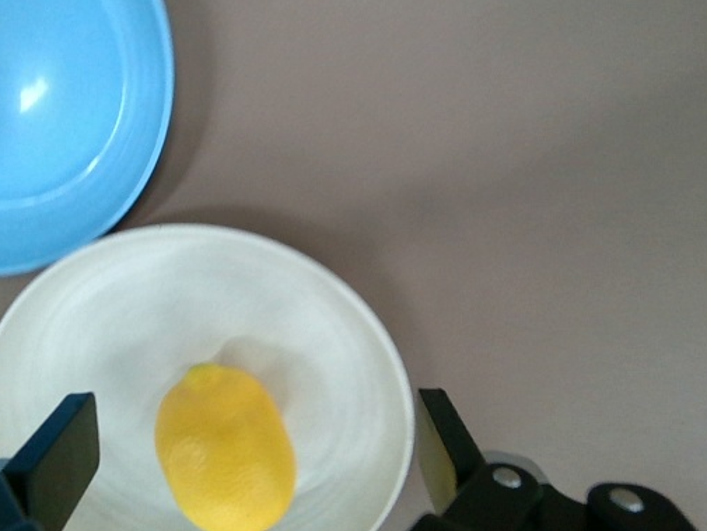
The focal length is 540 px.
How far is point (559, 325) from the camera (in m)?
0.29
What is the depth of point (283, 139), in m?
0.27
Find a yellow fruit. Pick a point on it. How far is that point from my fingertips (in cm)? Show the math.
Where the fingertips would meet: pixel (257, 400), depth ≈ 16.4 cm
Yellow fruit: pixel (223, 442), depth ≈ 24.4 cm
Forward = object depth - fingertip depth = 24.4 - 16.4 = 8.0 cm
Right of the fingertips ≈ -2.1 cm
Down from the fingertips ≈ 4.9 cm
Total distance = √(forward² + right² + down²) = √(8.0² + (-2.1)² + 4.9²) = 9.6 cm
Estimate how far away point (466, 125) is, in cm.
26.7
